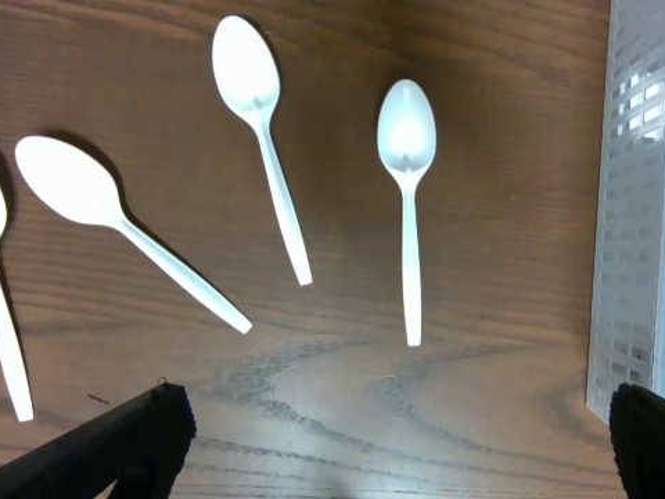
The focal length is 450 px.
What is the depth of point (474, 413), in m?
0.301
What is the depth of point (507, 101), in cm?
30.6
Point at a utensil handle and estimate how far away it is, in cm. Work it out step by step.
Pixel: (200, 289)
Edges: (122, 223), (248, 329)
Span in the image = √((248 - 122)² + (329 - 223)²) = 165 px
Actual span ≈ 10.1 cm
Distance = focal length × actual span / span in the image = 450 × 10.1 / 165 = 27.5 cm
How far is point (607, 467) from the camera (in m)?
0.311
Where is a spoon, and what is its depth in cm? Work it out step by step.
Pixel: (69, 180)
Edges: (18, 143), (226, 299)
Span in the image = √((226 - 18)² + (299 - 143)²) = 260 px
Actual span ≈ 15.2 cm
Distance = focal length × actual span / span in the image = 450 × 15.2 / 260 = 26.3 cm
